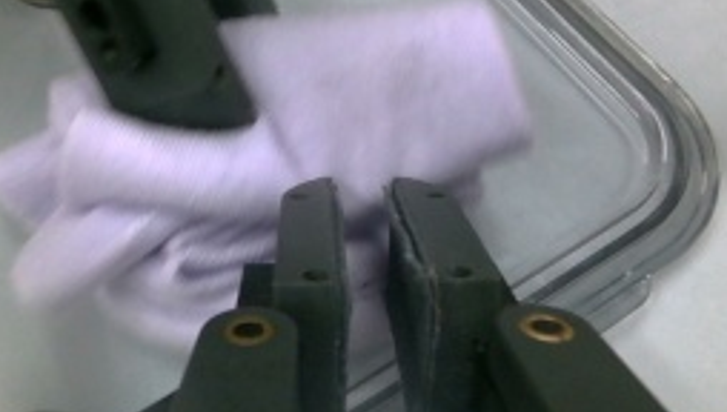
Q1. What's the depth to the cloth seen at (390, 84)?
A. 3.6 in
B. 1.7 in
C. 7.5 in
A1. A.

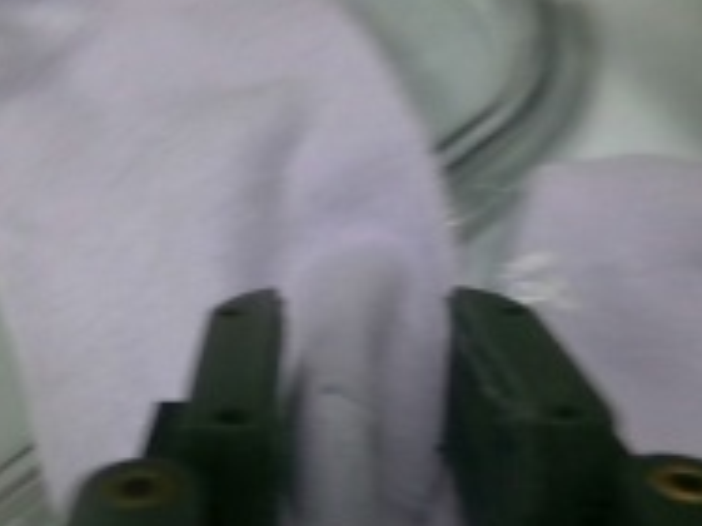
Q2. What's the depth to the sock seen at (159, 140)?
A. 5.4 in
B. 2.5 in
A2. A.

